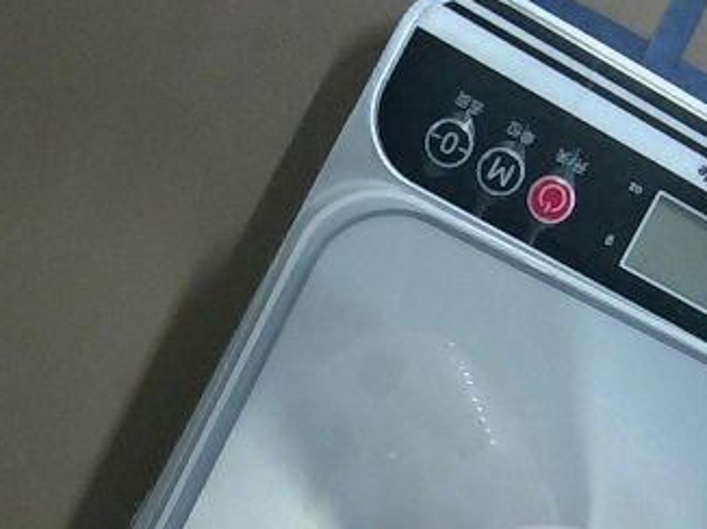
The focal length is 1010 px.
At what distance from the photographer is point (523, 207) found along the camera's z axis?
24.5 cm

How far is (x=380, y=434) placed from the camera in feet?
0.77

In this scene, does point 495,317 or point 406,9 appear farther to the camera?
point 406,9

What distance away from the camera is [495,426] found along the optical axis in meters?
0.24

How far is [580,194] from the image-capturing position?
24.6 cm

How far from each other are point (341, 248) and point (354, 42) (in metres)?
0.06

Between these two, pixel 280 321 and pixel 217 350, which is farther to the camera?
pixel 217 350

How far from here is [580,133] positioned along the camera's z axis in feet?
0.80

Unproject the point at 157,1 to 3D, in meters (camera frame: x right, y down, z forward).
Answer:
(-0.048, -0.065, 0.248)

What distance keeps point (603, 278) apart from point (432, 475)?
0.06m

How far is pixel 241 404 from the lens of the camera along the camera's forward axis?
0.753 ft

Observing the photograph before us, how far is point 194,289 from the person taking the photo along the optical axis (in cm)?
25.7

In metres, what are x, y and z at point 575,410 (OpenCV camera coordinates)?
(0.053, 0.035, 0.241)

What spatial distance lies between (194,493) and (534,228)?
10.2 cm

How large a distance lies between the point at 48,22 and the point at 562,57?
0.12m

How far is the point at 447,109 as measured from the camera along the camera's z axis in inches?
9.49

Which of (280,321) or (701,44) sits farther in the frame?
(701,44)

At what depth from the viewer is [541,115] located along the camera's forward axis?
0.800 feet

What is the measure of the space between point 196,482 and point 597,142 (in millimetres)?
125

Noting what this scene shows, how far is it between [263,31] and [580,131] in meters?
0.08

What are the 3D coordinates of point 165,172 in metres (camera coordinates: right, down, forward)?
(-0.047, -0.023, 0.253)
